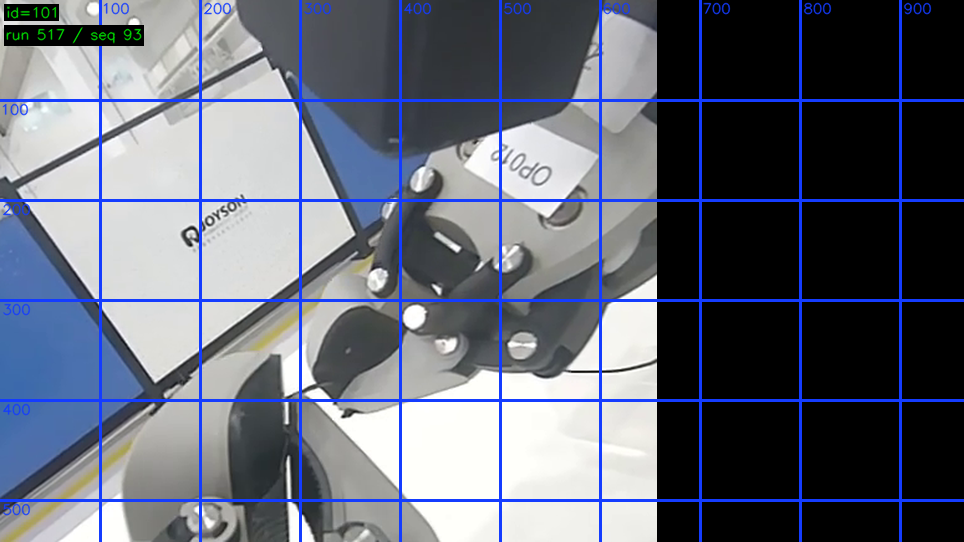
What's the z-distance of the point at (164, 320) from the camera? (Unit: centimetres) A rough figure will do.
about 267 centimeters
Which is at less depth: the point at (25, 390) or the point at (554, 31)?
the point at (554, 31)
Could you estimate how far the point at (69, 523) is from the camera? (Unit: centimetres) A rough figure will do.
about 205 centimeters
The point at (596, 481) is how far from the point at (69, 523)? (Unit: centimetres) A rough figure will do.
about 233 centimeters
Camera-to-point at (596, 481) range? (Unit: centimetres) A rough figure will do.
about 28 centimeters
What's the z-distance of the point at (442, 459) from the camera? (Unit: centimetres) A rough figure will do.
about 35 centimeters
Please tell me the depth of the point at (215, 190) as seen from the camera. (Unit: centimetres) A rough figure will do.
about 274 centimeters
